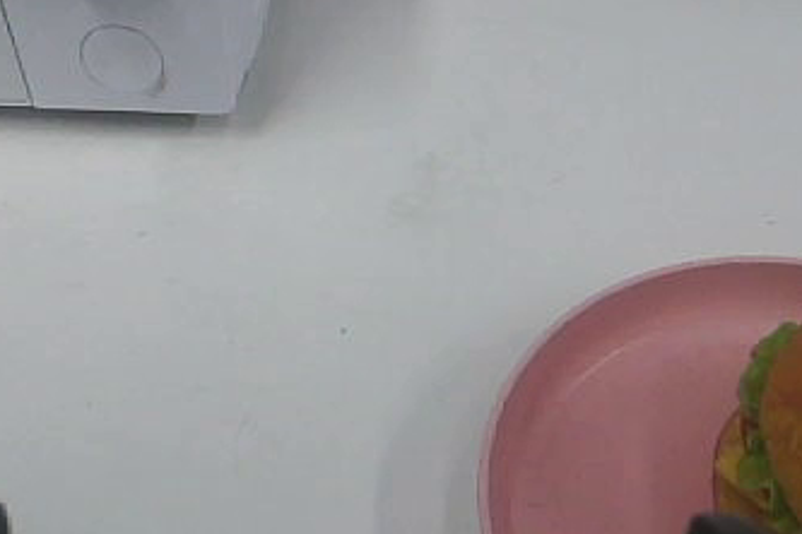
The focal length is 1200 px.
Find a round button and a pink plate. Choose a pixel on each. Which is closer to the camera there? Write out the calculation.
Round button: pixel (121, 58), depth ≈ 50.4 cm
Pink plate: pixel (598, 458), depth ≈ 40.8 cm
Depths: 40.8 < 50.4
Closer to the camera: pink plate
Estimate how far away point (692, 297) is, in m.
0.45
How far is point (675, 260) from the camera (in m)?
0.47
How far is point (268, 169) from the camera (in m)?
0.52
